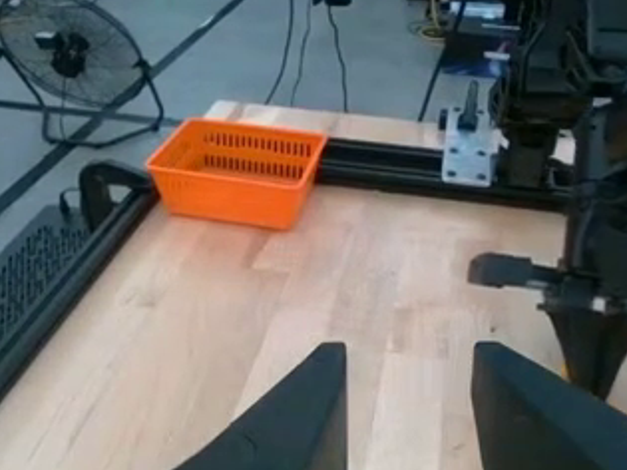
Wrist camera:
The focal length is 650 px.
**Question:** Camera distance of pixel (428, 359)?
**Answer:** Approximately 480 millimeters.

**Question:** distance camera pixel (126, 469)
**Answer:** Approximately 402 millimeters.

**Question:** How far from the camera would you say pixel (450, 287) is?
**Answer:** Approximately 550 millimeters.

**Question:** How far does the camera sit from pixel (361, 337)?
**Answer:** Approximately 501 millimeters.

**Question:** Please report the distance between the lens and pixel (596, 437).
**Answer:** Approximately 68 millimeters.

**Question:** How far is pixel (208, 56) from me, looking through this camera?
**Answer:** Approximately 3311 millimeters.

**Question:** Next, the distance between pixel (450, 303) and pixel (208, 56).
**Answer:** Approximately 3008 millimeters.

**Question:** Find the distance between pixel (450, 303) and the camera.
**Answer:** Approximately 533 millimeters.

